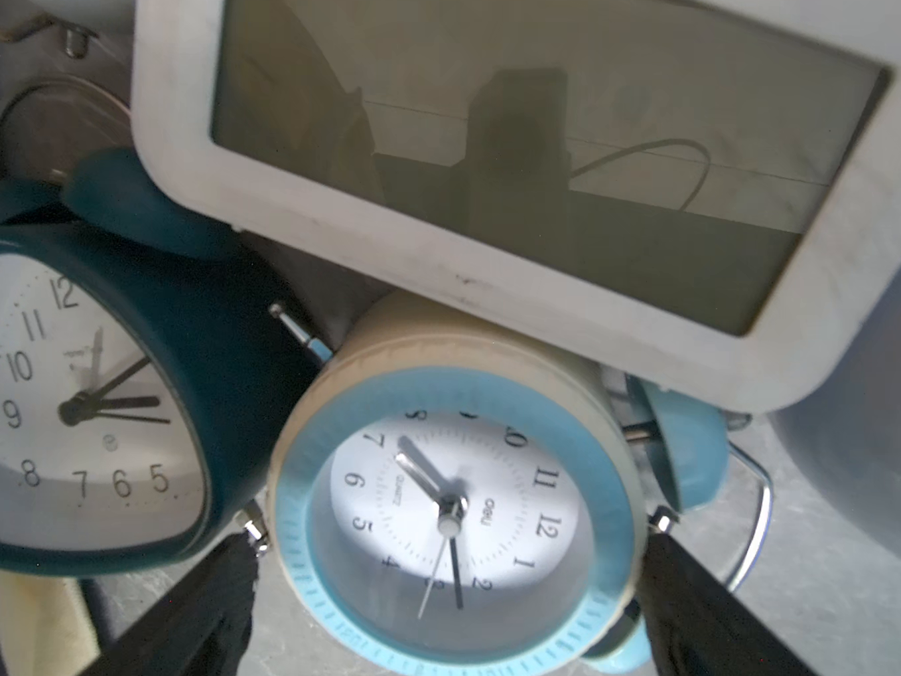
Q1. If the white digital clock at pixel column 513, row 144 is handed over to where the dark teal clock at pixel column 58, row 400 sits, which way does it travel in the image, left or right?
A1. left

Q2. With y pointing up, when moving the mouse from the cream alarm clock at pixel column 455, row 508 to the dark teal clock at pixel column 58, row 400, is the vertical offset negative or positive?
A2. positive

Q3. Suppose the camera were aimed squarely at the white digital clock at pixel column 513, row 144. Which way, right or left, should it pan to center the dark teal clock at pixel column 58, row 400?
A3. left

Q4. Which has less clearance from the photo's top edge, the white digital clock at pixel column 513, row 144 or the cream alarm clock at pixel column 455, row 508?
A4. the white digital clock

